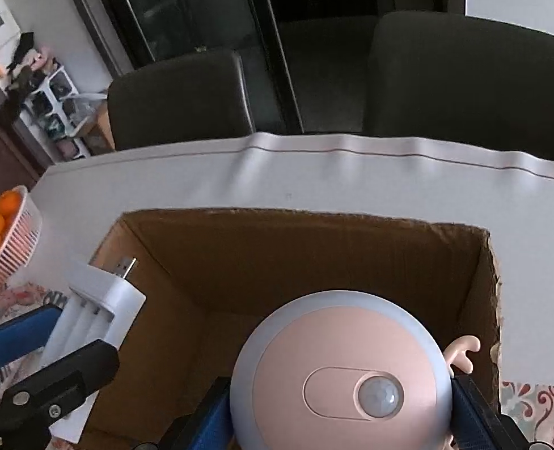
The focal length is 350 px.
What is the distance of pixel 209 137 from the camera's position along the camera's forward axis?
0.601 meters

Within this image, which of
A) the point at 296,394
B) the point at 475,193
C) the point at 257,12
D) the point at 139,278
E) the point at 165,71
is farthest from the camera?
the point at 257,12

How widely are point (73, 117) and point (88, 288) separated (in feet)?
6.339

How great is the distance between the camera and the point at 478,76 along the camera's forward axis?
470mm

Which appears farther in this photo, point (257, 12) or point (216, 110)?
point (257, 12)

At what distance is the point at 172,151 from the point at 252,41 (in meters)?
1.087

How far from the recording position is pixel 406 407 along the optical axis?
8.1 cm

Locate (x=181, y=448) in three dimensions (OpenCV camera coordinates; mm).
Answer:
(-27, 54, 73)

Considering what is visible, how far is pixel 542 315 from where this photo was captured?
23.9 centimetres

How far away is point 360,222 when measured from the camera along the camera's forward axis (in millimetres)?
164

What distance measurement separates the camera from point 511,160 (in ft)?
1.181

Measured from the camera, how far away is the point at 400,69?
0.527 m

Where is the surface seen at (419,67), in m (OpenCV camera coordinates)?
(0.220, -0.274, 0.511)

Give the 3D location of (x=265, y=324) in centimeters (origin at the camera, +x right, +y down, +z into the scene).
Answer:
(-0.4, 3.0, 10.4)

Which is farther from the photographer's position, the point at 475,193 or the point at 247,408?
the point at 475,193

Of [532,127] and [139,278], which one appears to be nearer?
[139,278]

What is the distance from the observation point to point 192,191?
0.484m

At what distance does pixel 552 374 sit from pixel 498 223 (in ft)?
0.556

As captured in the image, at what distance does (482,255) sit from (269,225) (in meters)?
0.109

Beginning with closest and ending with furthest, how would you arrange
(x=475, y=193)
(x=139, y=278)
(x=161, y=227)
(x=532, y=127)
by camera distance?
(x=161, y=227)
(x=139, y=278)
(x=475, y=193)
(x=532, y=127)

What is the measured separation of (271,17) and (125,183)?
3.461ft

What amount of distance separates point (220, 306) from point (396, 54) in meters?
0.484

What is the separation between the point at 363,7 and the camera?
101.39 inches
